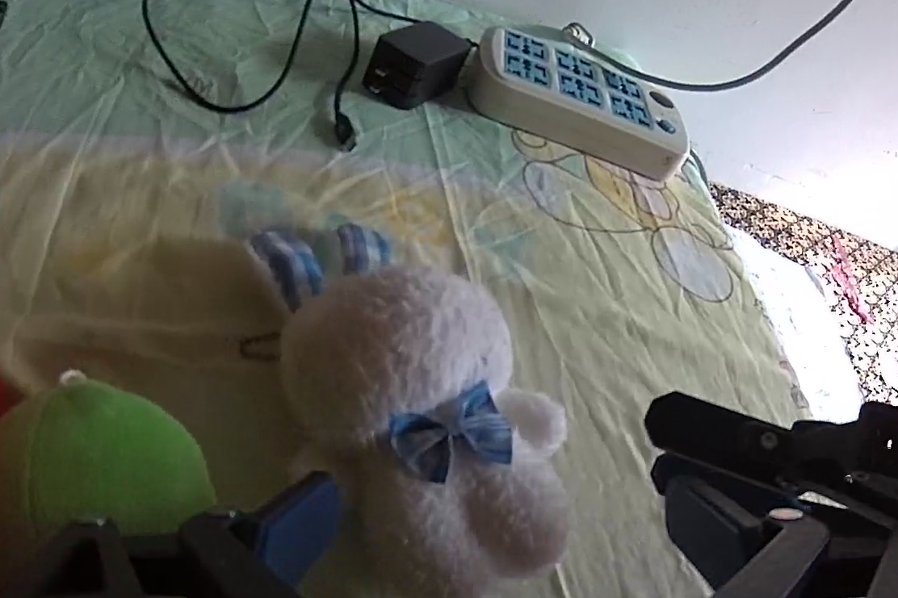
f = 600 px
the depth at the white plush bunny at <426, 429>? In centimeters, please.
18.4
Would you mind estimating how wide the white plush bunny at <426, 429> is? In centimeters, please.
7.5
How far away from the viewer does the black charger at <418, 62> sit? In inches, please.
13.2
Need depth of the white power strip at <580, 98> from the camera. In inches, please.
15.3
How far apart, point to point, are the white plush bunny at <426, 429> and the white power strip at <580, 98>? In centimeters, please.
29.1
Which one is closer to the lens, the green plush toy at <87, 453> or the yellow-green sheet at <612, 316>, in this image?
green plush toy
